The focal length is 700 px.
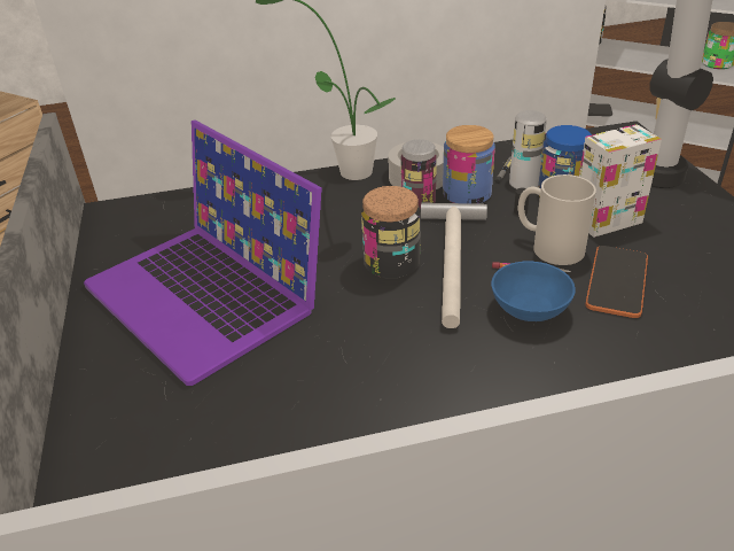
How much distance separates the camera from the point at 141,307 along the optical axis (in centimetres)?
102.4

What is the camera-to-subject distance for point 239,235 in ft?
3.567

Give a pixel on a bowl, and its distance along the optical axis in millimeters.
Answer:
[532, 290], 1023 millimeters

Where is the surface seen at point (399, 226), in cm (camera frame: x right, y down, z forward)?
(4.7, -7.0, 100.9)

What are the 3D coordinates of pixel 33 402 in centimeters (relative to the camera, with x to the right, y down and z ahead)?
(-39.4, 15.0, 83.7)

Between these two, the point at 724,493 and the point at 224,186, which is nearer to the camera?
the point at 724,493

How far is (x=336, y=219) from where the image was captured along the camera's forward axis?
1.210m

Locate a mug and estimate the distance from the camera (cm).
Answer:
(561, 218), 103.2 cm

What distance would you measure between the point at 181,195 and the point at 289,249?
395 millimetres

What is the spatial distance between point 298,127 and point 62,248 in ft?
2.020

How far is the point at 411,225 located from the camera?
3.342 feet

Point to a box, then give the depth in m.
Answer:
(619, 176), 1.079 m

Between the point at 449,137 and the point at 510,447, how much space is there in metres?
0.668

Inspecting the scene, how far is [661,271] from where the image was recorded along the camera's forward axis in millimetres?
1057

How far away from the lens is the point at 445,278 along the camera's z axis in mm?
1032

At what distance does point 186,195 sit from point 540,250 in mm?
645

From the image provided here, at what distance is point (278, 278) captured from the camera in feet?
3.413

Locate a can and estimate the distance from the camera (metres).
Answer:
[526,148], 1.205 metres

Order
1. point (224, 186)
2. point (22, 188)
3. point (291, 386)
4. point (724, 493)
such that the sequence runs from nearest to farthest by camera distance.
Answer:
point (724, 493) → point (291, 386) → point (22, 188) → point (224, 186)

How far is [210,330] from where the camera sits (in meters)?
0.977
